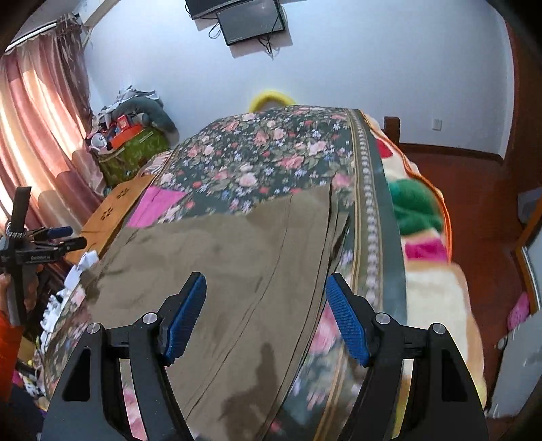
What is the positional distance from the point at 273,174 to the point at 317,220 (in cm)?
22.3

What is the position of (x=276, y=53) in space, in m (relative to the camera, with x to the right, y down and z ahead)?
(0.074, -1.119, 1.026)

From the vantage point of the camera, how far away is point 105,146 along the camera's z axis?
4.283ft

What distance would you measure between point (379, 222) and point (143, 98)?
6.018ft

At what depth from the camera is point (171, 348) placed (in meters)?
0.061

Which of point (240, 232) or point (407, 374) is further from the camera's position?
point (240, 232)

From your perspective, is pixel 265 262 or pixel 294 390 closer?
pixel 294 390

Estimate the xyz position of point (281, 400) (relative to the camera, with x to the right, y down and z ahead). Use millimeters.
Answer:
(14, 155, 138)

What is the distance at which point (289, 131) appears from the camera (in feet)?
1.916

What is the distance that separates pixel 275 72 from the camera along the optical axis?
1134 millimetres

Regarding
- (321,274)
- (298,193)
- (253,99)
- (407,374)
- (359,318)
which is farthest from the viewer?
(253,99)

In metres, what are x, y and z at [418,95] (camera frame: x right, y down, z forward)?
(1.066, -0.900, 0.951)

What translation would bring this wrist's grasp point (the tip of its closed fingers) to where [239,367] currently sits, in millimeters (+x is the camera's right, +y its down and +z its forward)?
(-26, 100, 37)

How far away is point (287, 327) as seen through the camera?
19.4cm

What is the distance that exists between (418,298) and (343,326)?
0.144 m

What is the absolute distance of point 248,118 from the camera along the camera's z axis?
0.719 m

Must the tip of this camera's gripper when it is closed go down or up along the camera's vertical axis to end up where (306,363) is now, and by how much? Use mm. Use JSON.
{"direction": "down", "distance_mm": 95}

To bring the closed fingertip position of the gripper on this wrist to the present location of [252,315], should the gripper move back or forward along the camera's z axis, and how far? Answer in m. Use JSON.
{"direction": "forward", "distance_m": 0.082}

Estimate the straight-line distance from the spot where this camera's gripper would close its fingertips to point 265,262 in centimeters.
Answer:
13.9

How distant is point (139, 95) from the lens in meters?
1.260

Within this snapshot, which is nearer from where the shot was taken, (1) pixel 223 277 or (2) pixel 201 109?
(1) pixel 223 277

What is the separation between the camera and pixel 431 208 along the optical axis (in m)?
0.253

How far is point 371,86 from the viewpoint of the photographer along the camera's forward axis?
1038 millimetres

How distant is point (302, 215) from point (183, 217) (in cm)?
22.6

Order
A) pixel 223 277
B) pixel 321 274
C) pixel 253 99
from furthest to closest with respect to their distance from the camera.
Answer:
pixel 253 99 → pixel 223 277 → pixel 321 274

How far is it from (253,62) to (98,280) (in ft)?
4.837

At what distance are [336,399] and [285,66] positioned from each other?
1.537 m
